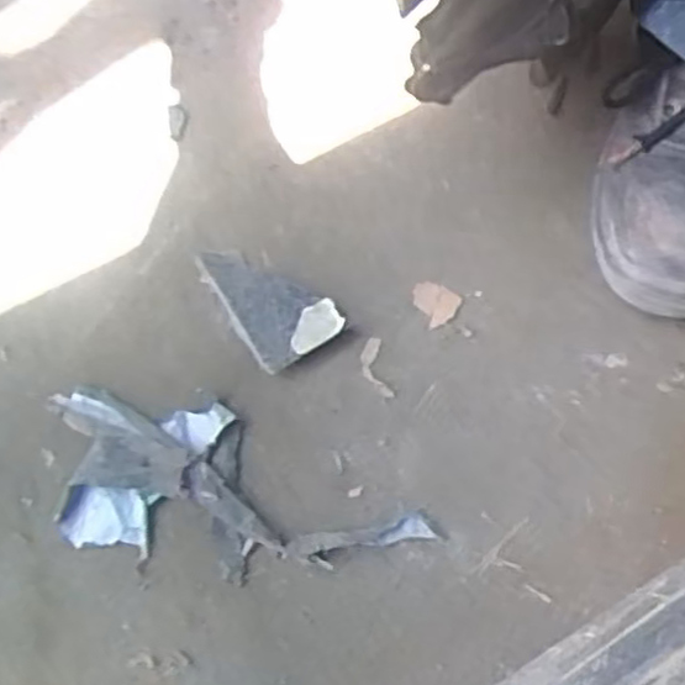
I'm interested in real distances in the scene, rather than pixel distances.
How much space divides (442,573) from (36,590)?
0.229 meters

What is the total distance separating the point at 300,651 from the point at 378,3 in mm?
445

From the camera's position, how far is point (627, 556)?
0.488m

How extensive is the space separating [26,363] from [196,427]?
4.53 inches

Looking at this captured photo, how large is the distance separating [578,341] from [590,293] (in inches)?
1.37

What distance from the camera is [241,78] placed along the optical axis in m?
0.601

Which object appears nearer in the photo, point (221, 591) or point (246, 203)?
point (221, 591)

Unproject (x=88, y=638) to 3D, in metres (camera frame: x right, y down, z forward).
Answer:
(-0.142, 0.165, 0.475)

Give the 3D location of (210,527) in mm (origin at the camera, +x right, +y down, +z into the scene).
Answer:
(-76, 107, 491)

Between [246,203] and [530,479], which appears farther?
[246,203]

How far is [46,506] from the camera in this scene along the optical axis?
0.495 metres

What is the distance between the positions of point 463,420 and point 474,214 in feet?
0.457

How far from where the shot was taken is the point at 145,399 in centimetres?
51.4

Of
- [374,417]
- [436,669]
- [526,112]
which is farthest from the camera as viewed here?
[526,112]

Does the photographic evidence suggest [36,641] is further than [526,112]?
No

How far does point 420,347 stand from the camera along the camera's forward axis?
0.529m

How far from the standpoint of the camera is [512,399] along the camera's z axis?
0.518m

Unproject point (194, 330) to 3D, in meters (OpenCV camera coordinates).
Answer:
(-0.094, -0.008, 0.538)

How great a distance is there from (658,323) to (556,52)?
19.3cm

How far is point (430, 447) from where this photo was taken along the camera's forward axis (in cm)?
51.1

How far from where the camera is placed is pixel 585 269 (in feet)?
1.805

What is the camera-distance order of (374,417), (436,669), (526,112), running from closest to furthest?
(436,669)
(374,417)
(526,112)

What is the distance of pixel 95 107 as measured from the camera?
930 mm
